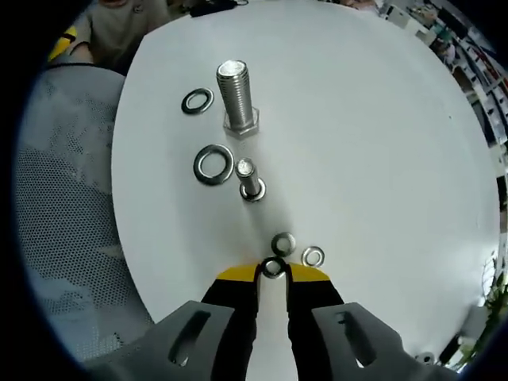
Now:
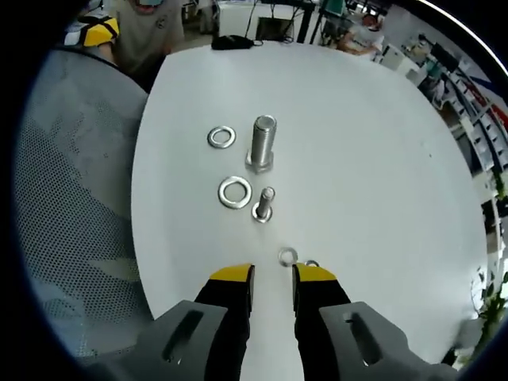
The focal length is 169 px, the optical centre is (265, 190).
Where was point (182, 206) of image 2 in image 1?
[158, 189]
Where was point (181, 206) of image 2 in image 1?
[157, 189]
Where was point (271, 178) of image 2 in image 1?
[260, 142]
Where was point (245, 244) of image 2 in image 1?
[231, 228]
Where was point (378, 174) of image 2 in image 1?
[395, 133]
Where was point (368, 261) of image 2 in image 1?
[386, 242]
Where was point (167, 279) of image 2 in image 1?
[154, 273]
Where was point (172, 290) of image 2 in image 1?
[160, 284]
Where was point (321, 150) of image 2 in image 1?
[324, 103]
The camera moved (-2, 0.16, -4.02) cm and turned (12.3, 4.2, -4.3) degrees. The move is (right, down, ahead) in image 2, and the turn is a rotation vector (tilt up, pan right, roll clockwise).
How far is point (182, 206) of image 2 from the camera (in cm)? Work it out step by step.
Same point in image 1: (158, 189)
Lens distortion: too large to triangulate
Estimated depth ≈ 16.4 cm
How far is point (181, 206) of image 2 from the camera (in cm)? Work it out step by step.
Same point in image 1: (157, 189)
Lens distortion: too large to triangulate
Estimated depth ≈ 16.4 cm
